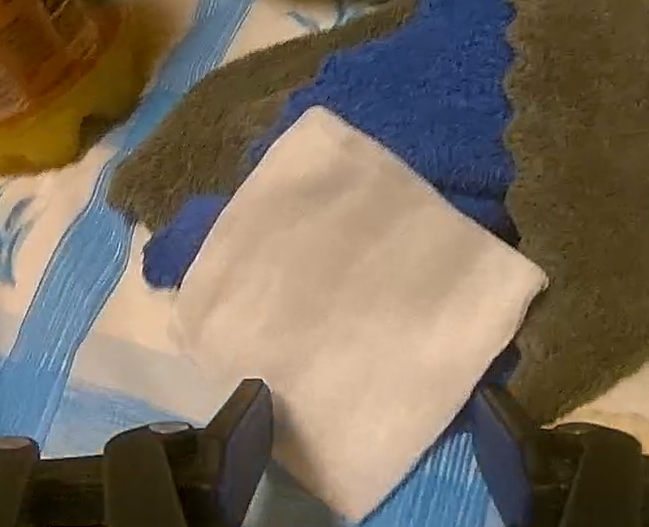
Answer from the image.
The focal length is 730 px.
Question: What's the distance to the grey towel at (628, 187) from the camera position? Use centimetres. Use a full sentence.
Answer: Measured from the camera, the grey towel at (628, 187) is 16.1 centimetres away.

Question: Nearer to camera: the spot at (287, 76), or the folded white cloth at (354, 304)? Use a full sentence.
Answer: Measured from the camera, the closer of the spot at (287, 76) and the folded white cloth at (354, 304) is the folded white cloth at (354, 304).

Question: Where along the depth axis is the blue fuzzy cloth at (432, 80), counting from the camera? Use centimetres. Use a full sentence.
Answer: In this image, the depth of the blue fuzzy cloth at (432, 80) is roughly 17.4 centimetres.

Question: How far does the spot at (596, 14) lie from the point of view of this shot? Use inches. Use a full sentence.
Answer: In camera coordinates, the spot at (596, 14) has a depth of 6.8 inches.

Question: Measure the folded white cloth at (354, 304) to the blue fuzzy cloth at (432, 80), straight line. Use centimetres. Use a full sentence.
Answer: The 3D distance between the folded white cloth at (354, 304) and the blue fuzzy cloth at (432, 80) comes to 5.8 centimetres.

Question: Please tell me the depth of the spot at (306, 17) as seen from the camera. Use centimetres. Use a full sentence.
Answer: The spot at (306, 17) has a depth from the camera of 25.8 centimetres.

